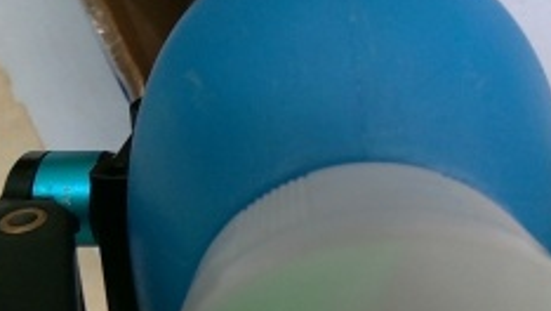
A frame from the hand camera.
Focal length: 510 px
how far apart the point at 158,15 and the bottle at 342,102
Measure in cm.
15.7
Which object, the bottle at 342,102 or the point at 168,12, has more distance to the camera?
point at 168,12
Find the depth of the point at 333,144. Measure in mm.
80
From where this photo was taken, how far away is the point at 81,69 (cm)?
32.3
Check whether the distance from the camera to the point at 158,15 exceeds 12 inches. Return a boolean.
false
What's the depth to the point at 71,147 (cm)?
34.0
